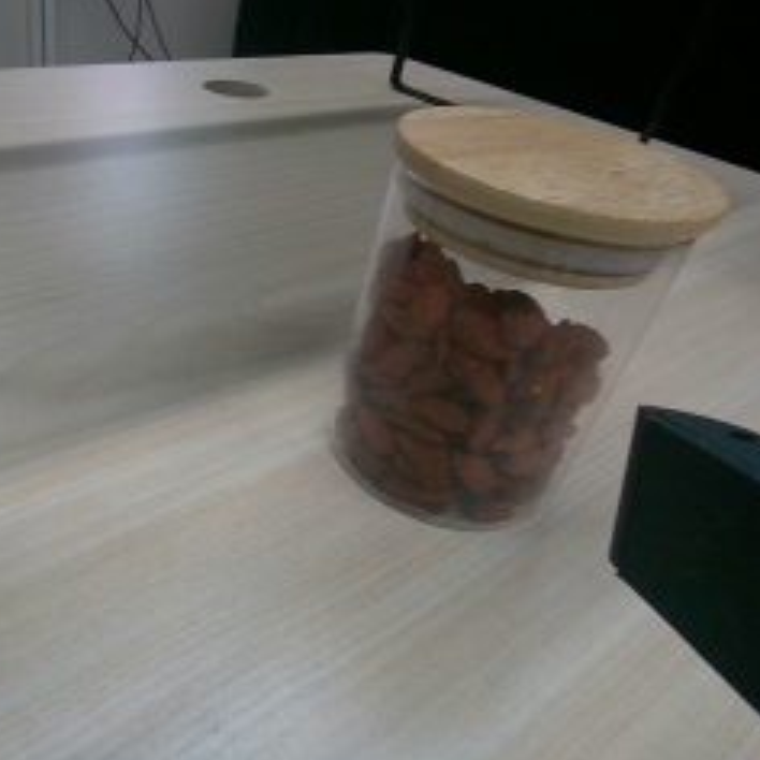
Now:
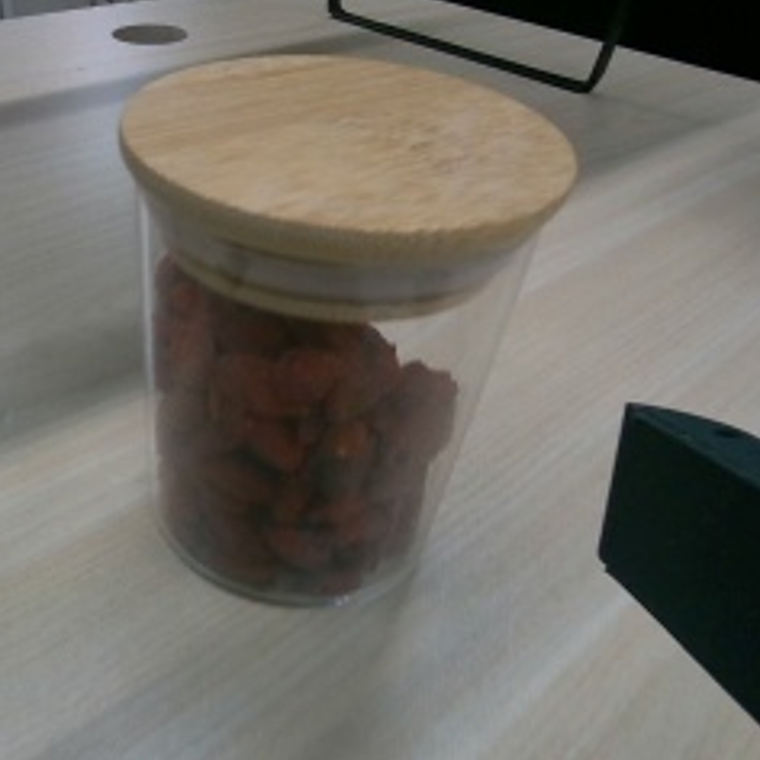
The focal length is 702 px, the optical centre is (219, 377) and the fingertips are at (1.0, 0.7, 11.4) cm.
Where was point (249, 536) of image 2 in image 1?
[441, 462]
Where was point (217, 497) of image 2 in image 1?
[421, 428]
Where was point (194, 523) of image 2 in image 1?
[389, 454]
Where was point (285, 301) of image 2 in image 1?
[529, 269]
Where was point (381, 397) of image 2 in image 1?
[571, 350]
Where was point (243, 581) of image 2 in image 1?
[421, 505]
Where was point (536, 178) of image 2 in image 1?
[704, 199]
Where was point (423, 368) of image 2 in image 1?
[597, 335]
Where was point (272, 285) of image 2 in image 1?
[523, 256]
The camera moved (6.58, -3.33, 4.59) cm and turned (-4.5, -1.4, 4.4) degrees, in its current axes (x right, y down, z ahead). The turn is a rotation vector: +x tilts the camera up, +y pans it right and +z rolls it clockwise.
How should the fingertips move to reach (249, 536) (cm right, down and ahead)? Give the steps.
In image 1: (441, 462)
Lens distortion: small
Corrected for the turn = (441, 462) rotated by (4.5, 1.4, -4.4) degrees = (463, 389)
Parallax in x = 463 - 249 = 214 px
Pixels from centre = 463 - 219 = 244 px
Depth = (focal length × move right - pixels from centre × move ahead) / parallax = (702 × 6.58 - 244 × 4.59) / 214 = (4619.16 - 1119.96) / 214 = 3499.2 / 214 = 16.4 cm
Right of the camera = (x - centre x) × depth / focal length = (249 - 219) × 16.4 / 702 = 0.7 cm
Down from the camera = (y - centre y) × depth / focal length = (536 - 377) × 16.4 / 702 = 3.7 cm
Offset = (right, down, depth) - fingertips = (0.7, 3.7, 16.4) - (1.0, 0.7, 11.4) = (-0.3, 3.0, 5.0) cm
Would closing now pinch that exact spot? no
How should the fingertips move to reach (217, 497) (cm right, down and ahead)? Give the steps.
In image 1: (421, 428)
Lens distortion: small
Corrected for the turn = (421, 428) rotated by (4.5, 1.4, -4.4) degrees = (441, 357)
Parallax in x = 441 - 217 = 224 px
Pixels from centre = 441 - 219 = 222 px
Depth = (focal length × move right - pixels from centre × move ahead) / parallax = (702 × 6.58 - 222 × 4.59) / 224 = (4619.16 - 1018.98) / 224 = 3600.18 / 224 = 16.1 cm
Right of the camera = (x - centre x) × depth / focal length = (217 - 219) × 16.1 / 702 = 0.0 cm
Down from the camera = (y - centre y) × depth / focal length = (497 - 377) × 16.1 / 702 = 2.8 cm
Offset = (right, down, depth) - fingertips = (0.0, 2.8, 16.1) - (1.0, 0.7, 11.4) = (-1.0, 2.1, 4.7) cm
Would closing now pinch that exact spot? no
